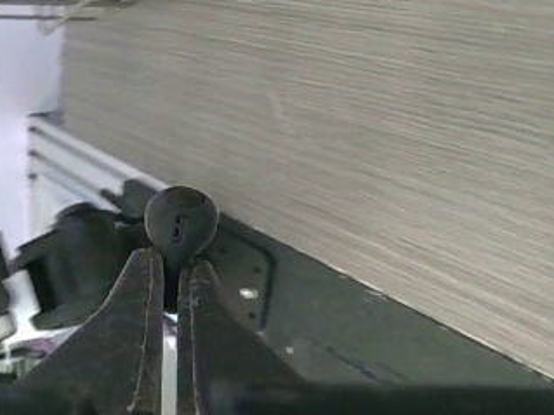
pixel (417,9) depth (from camera): 0.395 m.
lens-to-pixel (162,91) distance: 0.579 m.
camera proximity pixel (351,377) vs pixel (167,75): Pixel (351,377).
pixel (492,344) camera distance: 0.404 m.
pixel (158,186) depth value: 0.605 m.
